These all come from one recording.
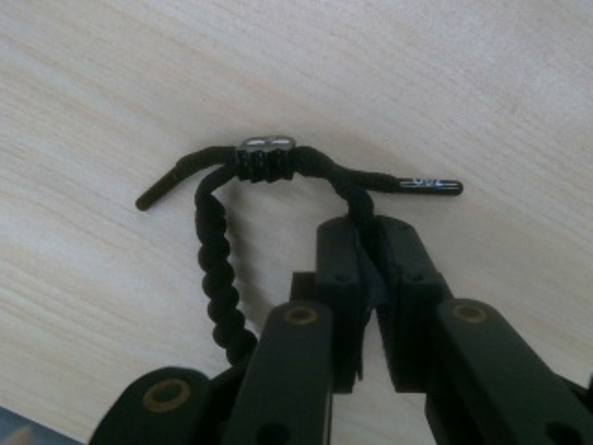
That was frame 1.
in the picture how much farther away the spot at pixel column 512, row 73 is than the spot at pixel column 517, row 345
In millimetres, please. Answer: roughly 38 mm
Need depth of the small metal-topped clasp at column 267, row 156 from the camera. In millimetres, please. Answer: roughly 108 mm
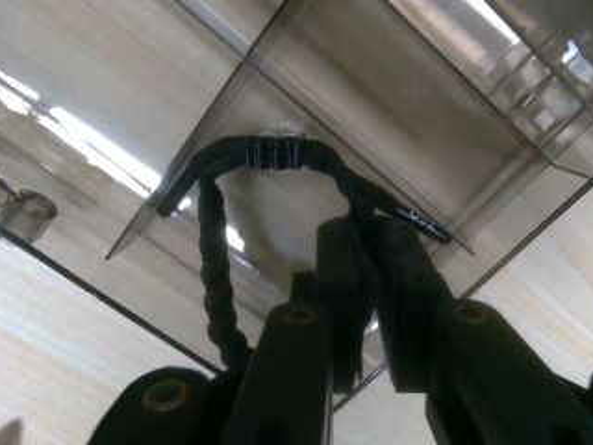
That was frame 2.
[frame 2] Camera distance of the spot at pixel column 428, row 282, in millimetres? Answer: roughly 74 mm
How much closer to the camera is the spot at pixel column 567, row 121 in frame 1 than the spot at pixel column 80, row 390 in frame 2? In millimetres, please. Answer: 49 mm
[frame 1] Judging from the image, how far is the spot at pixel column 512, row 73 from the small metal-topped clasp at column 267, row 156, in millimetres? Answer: roughly 67 mm
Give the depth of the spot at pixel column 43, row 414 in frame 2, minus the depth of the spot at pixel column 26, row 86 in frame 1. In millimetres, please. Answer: 40 mm
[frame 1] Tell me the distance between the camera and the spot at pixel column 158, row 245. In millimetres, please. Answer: roughly 124 mm
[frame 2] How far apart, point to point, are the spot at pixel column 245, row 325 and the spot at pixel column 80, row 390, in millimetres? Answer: roughly 68 mm
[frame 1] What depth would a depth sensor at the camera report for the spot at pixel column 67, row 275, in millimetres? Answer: roughly 130 mm
